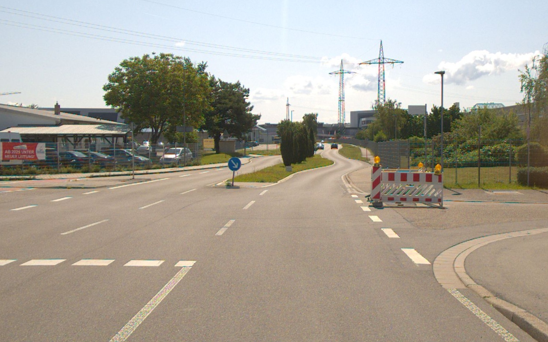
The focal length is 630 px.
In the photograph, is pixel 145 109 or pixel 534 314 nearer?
pixel 534 314

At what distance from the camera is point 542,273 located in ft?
26.9

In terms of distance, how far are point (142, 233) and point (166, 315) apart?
6.50 meters

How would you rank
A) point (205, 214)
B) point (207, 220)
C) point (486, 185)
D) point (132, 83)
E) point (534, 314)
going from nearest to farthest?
point (534, 314), point (207, 220), point (205, 214), point (486, 185), point (132, 83)

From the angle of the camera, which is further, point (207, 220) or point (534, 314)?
point (207, 220)

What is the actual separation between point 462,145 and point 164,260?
3349 centimetres

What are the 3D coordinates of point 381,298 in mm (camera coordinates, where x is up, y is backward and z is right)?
(-1363, -7064, 1204)

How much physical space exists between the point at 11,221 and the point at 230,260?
25.8 ft

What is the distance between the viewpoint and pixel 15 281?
786 centimetres

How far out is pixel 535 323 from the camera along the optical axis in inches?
225

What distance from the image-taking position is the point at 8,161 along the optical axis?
39.3 meters

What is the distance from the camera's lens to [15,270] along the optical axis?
8.68 meters

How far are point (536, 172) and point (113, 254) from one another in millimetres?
22019

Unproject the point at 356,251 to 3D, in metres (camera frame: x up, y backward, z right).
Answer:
(-1.28, -10.49, 1.38)

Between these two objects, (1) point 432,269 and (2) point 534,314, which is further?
(1) point 432,269

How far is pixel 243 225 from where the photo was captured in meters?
14.1

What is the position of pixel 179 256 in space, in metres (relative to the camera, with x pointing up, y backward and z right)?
(-1.25, -9.87, -1.44)

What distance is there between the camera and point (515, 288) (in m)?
7.40

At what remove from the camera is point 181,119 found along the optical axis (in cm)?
6991

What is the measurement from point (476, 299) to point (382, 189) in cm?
1776

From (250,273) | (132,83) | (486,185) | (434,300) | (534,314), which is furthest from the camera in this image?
(132,83)

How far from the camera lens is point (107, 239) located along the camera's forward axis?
11661 mm

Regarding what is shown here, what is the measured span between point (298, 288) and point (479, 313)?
2.16m
